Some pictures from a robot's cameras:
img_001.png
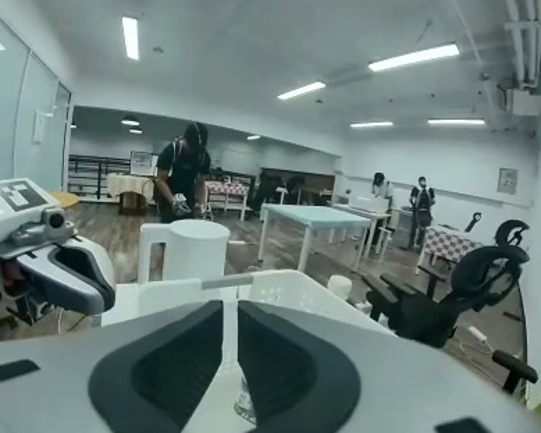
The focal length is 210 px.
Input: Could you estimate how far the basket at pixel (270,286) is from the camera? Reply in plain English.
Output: Approximately 0.33 metres.
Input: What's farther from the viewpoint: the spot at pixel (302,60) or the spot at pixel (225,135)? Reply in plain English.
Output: The spot at pixel (225,135), it's more distant.
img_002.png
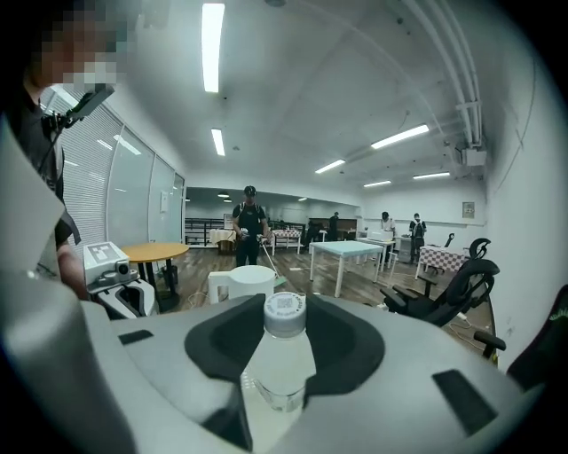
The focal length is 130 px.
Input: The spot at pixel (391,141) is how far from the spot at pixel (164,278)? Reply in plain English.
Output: That's roughly 4.78 metres.
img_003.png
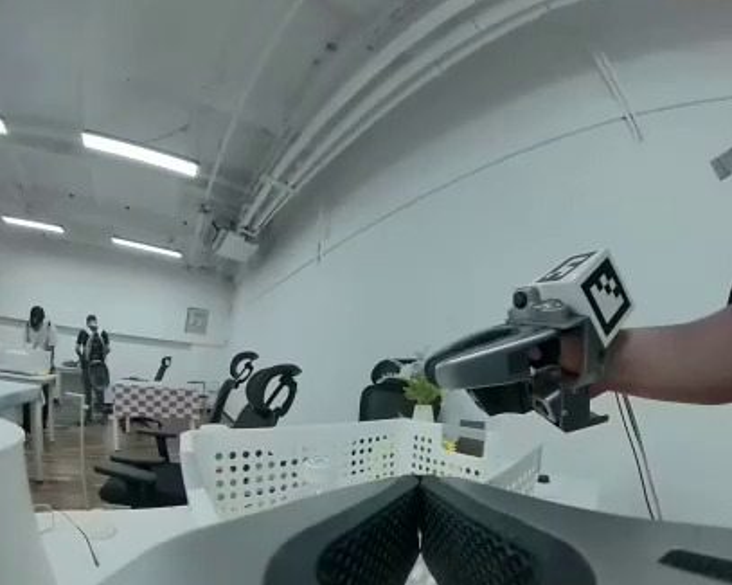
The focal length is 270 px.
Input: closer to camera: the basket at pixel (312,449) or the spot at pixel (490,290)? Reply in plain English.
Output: The basket at pixel (312,449) is nearer.
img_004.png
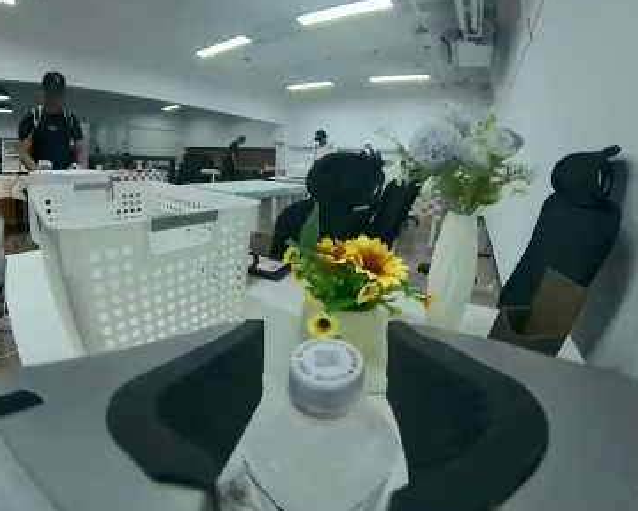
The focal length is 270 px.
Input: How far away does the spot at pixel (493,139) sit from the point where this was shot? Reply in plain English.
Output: Roughly 0.28 metres.
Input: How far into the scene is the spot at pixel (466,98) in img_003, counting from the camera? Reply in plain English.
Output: 1.61 metres or so.
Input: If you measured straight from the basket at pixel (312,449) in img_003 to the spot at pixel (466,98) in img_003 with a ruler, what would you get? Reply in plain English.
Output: That's roughly 2.13 metres.
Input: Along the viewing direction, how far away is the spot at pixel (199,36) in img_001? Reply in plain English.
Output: Looks like 3.04 metres.
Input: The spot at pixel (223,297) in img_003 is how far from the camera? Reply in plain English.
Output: Maybe 6.04 metres.
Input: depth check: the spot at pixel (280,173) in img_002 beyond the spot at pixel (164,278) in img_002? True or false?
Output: true
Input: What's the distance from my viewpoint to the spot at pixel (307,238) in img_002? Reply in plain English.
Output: The spot at pixel (307,238) in img_002 sits about 4.60 metres away.
